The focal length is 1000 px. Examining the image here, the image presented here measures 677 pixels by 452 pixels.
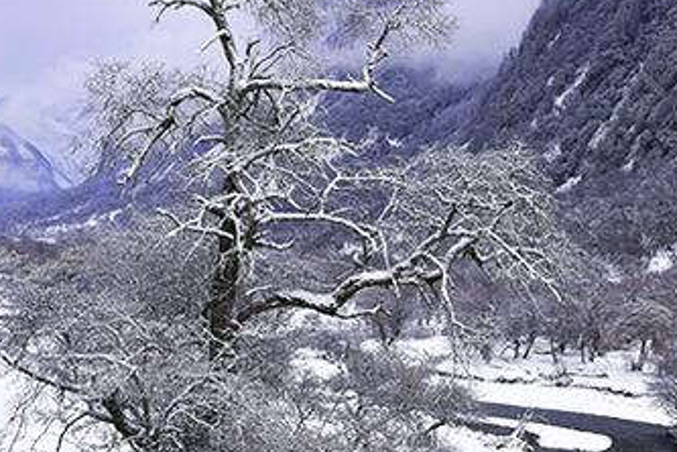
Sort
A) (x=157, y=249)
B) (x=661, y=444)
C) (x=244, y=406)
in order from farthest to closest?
(x=661, y=444) → (x=157, y=249) → (x=244, y=406)

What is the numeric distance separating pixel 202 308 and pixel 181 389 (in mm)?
2615

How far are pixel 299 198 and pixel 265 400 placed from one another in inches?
134

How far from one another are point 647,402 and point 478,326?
55.7m

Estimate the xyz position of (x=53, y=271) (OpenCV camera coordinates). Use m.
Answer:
(-3.51, 0.57, 12.74)

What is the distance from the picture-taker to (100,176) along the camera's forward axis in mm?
13764

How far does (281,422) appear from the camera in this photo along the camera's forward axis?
11.8 meters

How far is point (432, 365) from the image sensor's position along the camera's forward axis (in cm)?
3972

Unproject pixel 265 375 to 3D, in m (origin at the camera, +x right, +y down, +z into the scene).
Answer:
(-1.00, 2.06, 13.86)

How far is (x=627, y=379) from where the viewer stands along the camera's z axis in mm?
76887

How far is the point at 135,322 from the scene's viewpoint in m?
11.5

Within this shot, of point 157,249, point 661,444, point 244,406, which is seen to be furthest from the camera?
point 661,444

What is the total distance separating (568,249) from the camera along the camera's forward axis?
12.9 meters

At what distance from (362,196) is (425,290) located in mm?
2072

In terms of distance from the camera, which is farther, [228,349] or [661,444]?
[661,444]

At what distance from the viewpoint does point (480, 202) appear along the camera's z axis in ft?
40.2

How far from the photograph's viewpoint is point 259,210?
12.8 m

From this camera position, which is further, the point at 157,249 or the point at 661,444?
the point at 661,444

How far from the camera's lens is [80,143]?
1344 cm

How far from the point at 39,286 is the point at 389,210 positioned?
441cm

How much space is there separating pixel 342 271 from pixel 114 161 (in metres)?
5.97

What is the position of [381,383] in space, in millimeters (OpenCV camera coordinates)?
(1015, 3733, 23623)
